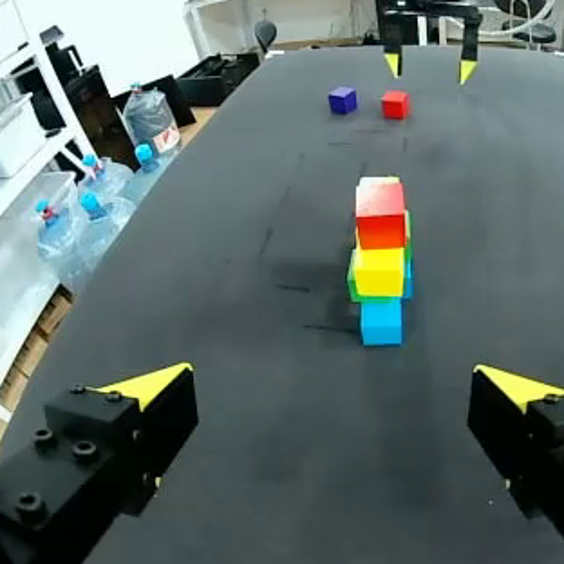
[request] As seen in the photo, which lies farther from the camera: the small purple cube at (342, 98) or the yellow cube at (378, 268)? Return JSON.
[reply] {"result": "small purple cube"}
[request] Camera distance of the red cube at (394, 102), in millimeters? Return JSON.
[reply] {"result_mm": 508}
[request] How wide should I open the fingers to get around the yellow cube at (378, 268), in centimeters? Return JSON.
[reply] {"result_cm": 3.1}
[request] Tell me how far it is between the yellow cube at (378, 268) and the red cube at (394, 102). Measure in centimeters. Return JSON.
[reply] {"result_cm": 34.3}
